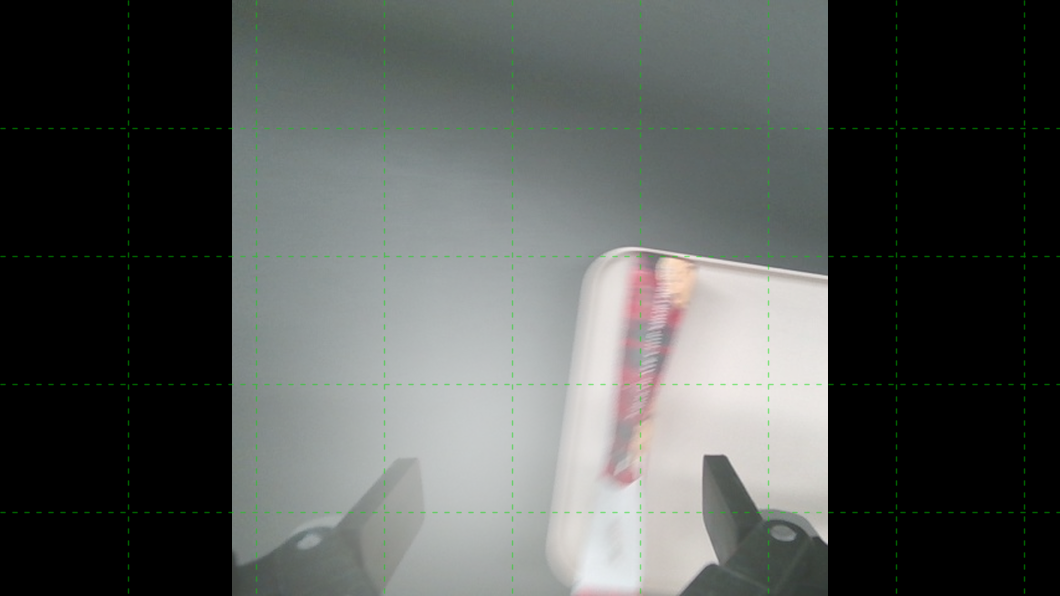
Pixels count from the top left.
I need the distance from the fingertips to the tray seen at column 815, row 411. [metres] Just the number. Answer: 0.290
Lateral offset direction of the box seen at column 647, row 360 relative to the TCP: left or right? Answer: right
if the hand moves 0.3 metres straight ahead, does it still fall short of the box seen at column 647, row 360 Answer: nope
